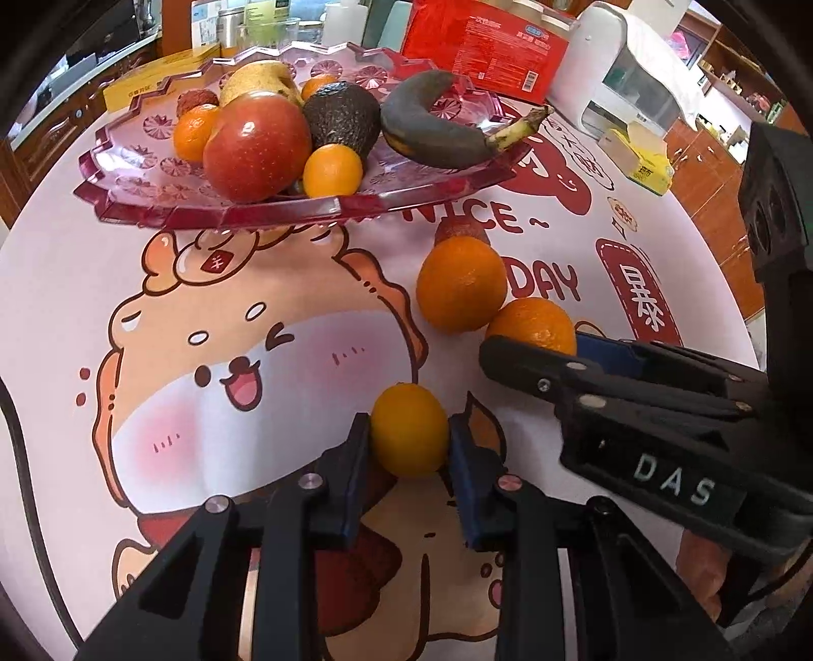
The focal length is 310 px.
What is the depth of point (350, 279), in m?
0.158
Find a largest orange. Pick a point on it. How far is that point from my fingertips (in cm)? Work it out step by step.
Where the fingertips would meet: at (404, 426), depth: about 13.1 cm
Largest orange: at (461, 290), depth: about 12.7 cm
Ahead = object depth - fingertip depth = 12.7 - 13.1 = -0.4 cm
Right of the fingertips: about 2.4 cm
Down from the fingertips: about -5.7 cm
Straight-line distance = sqrt(ahead^2 + right^2 + down^2) = sqrt((-0.4)^2 + 2.4^2 + (-5.7)^2) = 6.2 cm
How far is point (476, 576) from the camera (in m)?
0.110
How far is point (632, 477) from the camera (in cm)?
4.9
